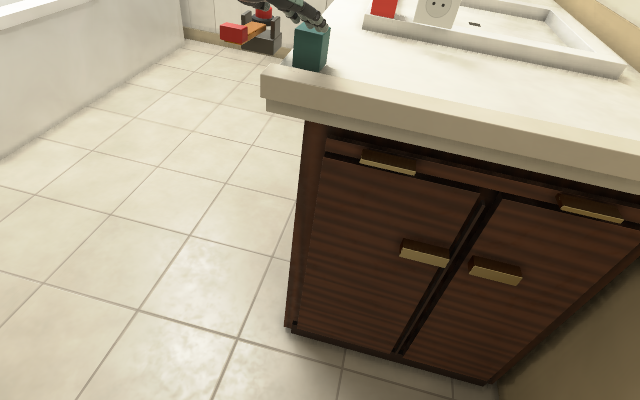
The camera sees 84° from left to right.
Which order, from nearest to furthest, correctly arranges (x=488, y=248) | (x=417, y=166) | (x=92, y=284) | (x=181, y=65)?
(x=417, y=166) → (x=488, y=248) → (x=92, y=284) → (x=181, y=65)

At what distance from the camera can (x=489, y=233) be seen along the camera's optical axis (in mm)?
711

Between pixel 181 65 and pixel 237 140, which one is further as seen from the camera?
pixel 181 65

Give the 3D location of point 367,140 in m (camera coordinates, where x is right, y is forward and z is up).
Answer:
(0.090, 0.671, 0.112)

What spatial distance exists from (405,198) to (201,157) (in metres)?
1.384

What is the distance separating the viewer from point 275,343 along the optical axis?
115.7 centimetres

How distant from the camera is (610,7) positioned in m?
1.036

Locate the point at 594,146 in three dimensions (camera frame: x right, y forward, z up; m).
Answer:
(0.390, 0.505, 0.076)

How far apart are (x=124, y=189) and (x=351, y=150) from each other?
4.319 feet

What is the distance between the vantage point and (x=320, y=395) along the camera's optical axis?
1.058m

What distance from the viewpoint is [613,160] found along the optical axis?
51.1cm

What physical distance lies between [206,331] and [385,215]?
767 mm

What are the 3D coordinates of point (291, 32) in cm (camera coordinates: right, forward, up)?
(-22.2, 276.9, 130.5)

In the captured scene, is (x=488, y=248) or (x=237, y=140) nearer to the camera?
(x=488, y=248)

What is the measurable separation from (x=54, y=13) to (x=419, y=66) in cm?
190.3

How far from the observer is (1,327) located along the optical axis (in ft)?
3.582

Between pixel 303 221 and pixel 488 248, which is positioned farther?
pixel 303 221

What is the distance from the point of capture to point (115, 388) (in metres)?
1.007

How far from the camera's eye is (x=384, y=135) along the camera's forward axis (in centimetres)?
60.1

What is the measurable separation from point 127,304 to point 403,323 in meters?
0.903

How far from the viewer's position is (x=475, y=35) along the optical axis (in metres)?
0.794

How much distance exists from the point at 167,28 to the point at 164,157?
1.365 meters

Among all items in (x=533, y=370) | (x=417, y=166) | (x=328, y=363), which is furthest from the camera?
(x=328, y=363)
